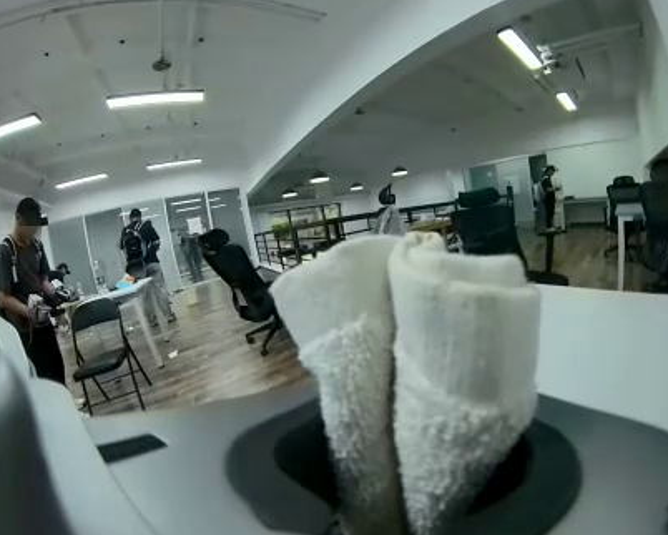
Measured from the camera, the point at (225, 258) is 1.95 metres away.
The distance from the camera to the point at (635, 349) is 0.17 metres.
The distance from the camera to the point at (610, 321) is 0.25 metres.
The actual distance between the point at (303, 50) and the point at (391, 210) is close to 2.72 metres.
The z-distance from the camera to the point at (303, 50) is 2.80 metres.
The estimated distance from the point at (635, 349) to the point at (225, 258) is 2.16 metres.
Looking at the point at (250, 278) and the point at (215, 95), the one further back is the point at (215, 95).
